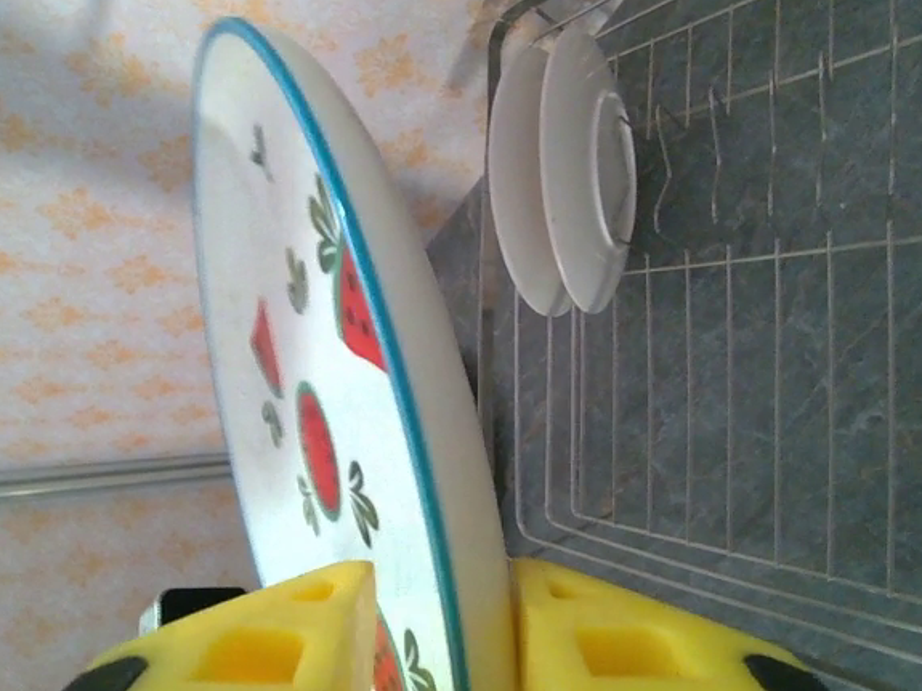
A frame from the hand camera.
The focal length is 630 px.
**Which object is more distant from the gripper's fingertips, the rack @ 719,444 or the smaller white plate @ 513,165?**
The rack.

**Which sideways direction, as seen in the image, moves the gripper away from the pale plate @ 587,156?**
Left.

**Take the pale plate @ 587,156 as the reference point: in the frame, is the rack @ 719,444 up or down from it?**
Down.

**Is advancing the gripper 140 mm enough to take its fingertips past the pale plate @ 587,156?**
No.

